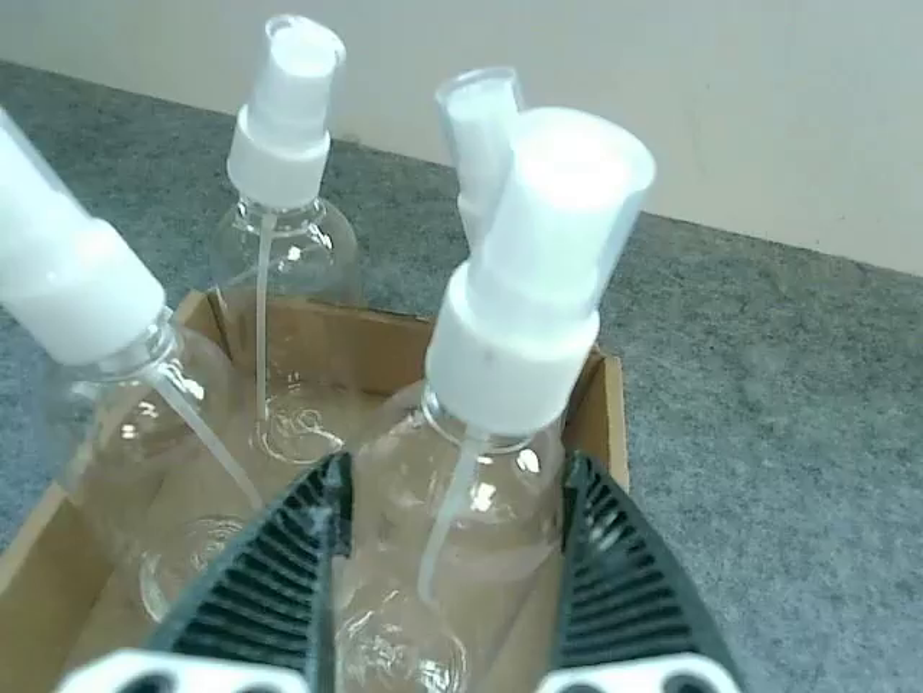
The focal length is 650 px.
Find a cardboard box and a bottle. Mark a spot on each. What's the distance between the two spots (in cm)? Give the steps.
Cardboard box: at (68, 609), depth ≈ 17.4 cm
Bottle: at (286, 244), depth ≈ 17.3 cm
Offset in the image plane ≈ 11.4 cm
Depth offset = 17.4 - 17.3 = 0.1 cm
Distance = √(offset in the image plane² + depth offset²) = √(11.4² + 0.1²) = 11.4 cm
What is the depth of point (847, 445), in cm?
26.4
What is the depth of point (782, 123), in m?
0.327
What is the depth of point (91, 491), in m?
0.140
